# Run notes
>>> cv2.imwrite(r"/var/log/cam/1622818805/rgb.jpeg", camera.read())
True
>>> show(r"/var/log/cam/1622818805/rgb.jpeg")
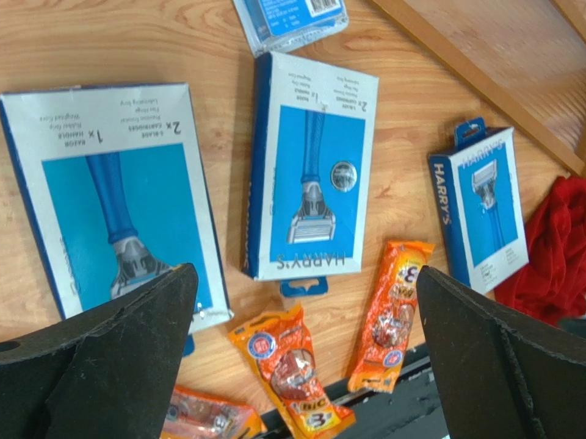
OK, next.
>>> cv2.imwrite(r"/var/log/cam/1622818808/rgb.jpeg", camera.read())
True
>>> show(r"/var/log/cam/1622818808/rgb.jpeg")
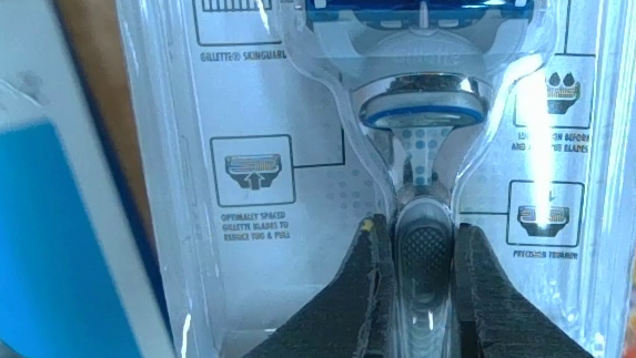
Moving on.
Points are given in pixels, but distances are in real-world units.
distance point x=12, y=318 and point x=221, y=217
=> 0.143 m.
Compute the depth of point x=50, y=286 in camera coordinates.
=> 0.263 m.
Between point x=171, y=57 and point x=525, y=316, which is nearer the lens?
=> Point x=525, y=316.
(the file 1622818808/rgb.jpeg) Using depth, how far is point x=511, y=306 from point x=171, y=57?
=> 0.080 m.
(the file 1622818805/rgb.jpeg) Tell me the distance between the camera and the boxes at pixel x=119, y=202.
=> 0.282 m.
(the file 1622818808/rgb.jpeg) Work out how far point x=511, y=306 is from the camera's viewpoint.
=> 0.095 m.
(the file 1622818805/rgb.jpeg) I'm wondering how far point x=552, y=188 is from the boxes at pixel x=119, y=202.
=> 0.607 m.
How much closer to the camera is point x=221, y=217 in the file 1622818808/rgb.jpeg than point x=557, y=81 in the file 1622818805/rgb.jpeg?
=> 0.388 m.
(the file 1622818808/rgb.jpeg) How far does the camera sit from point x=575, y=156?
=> 0.152 m.
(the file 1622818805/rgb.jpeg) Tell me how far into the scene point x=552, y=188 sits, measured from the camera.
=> 0.592 m.
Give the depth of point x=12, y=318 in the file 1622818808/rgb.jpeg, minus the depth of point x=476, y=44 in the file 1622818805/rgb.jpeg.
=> -0.197 m.
